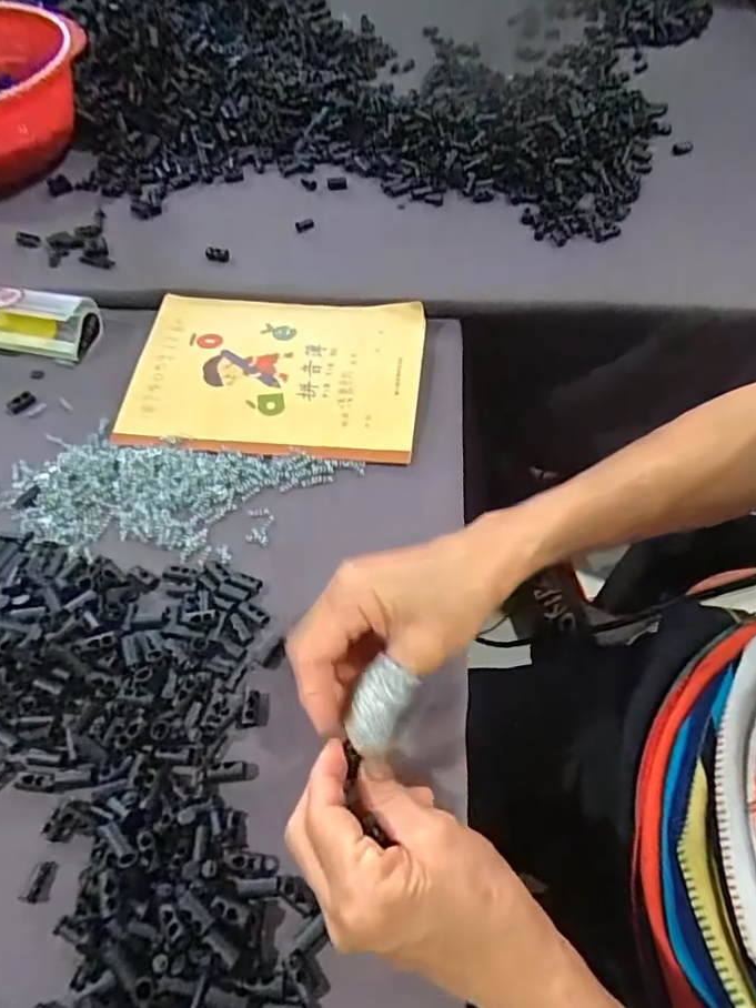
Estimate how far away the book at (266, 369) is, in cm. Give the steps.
Edges: (136, 363), (419, 383)
Physical span: about 20.9 cm
Span in the image = sqrt((419 - 136)^2 + (383 - 363)^2) = 284 px
Focal length: about 620 px
Distance from the camera = focal length * physical span / span in the image = 620 * 20.9 / 284 = 45.6 cm
